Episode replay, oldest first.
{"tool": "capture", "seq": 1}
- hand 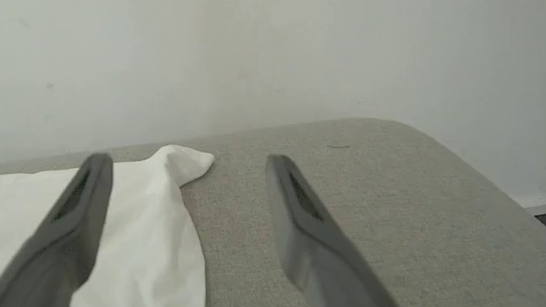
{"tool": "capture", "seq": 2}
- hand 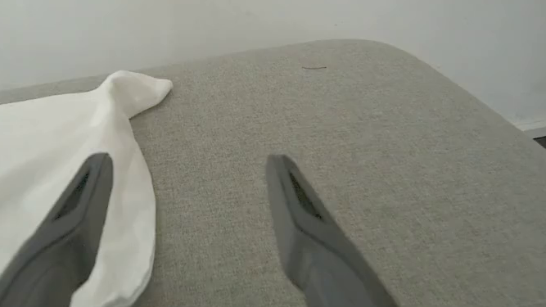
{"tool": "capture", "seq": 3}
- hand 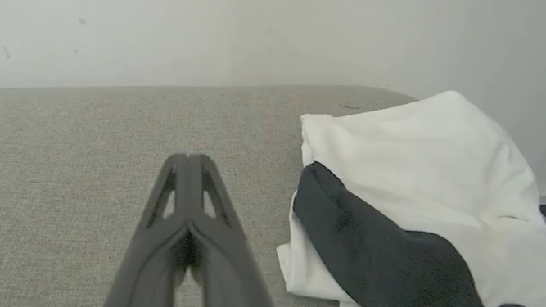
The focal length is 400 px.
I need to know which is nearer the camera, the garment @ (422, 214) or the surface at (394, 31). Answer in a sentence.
From the camera's viewpoint, the closer of the garment @ (422, 214) and the surface at (394, 31) is the garment @ (422, 214).
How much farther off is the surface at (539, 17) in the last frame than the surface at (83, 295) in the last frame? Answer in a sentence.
The front-to-back separation from the surface at (83, 295) in the last frame back to the surface at (539, 17) in the last frame is 16.3 inches.
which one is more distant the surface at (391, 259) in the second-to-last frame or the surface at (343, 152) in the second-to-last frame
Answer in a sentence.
Between the surface at (391, 259) in the second-to-last frame and the surface at (343, 152) in the second-to-last frame, the object deeper in the scene is the surface at (343, 152) in the second-to-last frame.
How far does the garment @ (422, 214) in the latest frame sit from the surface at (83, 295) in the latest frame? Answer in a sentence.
The distance separating the surface at (83, 295) in the latest frame and the garment @ (422, 214) in the latest frame is roughly 8.1 inches.
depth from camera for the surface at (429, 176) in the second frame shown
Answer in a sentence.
The surface at (429, 176) in the second frame shown appears at a camera distance of 10.2 inches.
